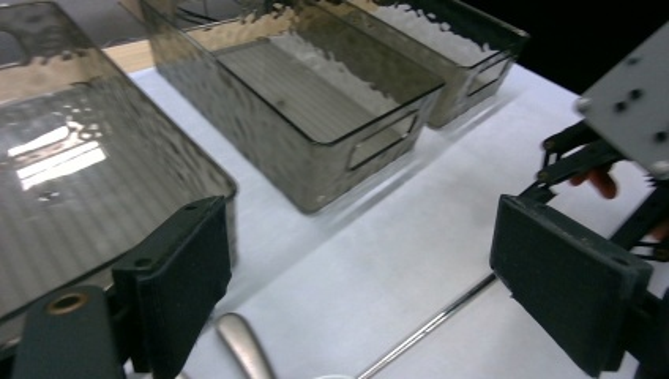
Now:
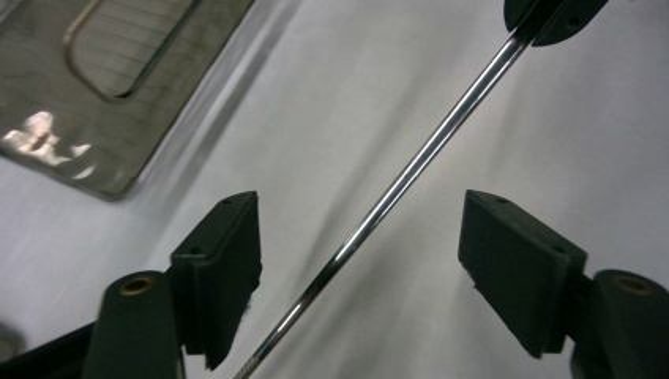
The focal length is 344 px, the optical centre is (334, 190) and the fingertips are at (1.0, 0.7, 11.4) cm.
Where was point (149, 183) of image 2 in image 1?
[324, 214]
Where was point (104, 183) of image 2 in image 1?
[304, 202]
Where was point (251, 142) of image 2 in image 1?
[385, 219]
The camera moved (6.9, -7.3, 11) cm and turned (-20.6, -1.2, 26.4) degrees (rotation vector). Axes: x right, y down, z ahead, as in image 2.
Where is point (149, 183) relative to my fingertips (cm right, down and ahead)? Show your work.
Match in image 1: (324, 214)
Lens distortion: small
Corrected for the turn = (324, 214) rotated by (20.6, 1.2, -26.4) degrees = (314, 92)
Parallax in x = 314 − 149 = 165 px
Pixels from centre = 314 − 334 = -20 px
Depth = (focal length × move right − pixels from centre × move ahead) ÷ parallax = (344 × 6.9 − (-20) × 11) ÷ 165 = (2373.6 − (-220)) ÷ 165 = 2593.6 ÷ 165 = 15.7 cm
Right of the camera = (x − centre x) × depth ÷ focal length = (149 − 334) × 15.7 ÷ 344 = -8.4 cm
Down from the camera = (y − centre y) × depth ÷ focal length = (183 − 190) × 15.7 ÷ 344 = -0.3 cm
Offset = (right, down, depth) − fingertips = (-8.4, -0.3, 15.7) − (1.0, 0.7, 11.4) = (-9.4, -1.0, 4.3) cm
Between the fingers? no
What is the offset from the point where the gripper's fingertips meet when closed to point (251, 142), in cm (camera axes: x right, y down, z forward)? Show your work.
Match in image 1: (385, 219)
Lens distortion: small
Corrected for the turn = (385, 219) rotated by (20.6, 1.2, -26.4) degrees = (374, 68)
Parallax in x = 374 − 251 = 123 px
Pixels from centre = 374 − 334 = 40 px
Depth = (focal length × move right − pixels from centre × move ahead) ÷ parallax = (344 × 6.9 − 40 × 11) ÷ 123 = (2373.6 − 440) ÷ 123 = 1933.6 ÷ 123 = 15.7 cm
Right of the camera = (x − centre x) × depth ÷ focal length = (251 − 334) × 15.7 ÷ 344 = -3.8 cm
Down from the camera = (y − centre y) × depth ÷ focal length = (142 − 190) × 15.7 ÷ 344 = -2.2 cm
Offset = (right, down, depth) − fingertips = (-3.8, -2.2, 15.7) − (1.0, 0.7, 11.4) = (-4.8, -2.9, 4.3) cm
Between the fingers? no
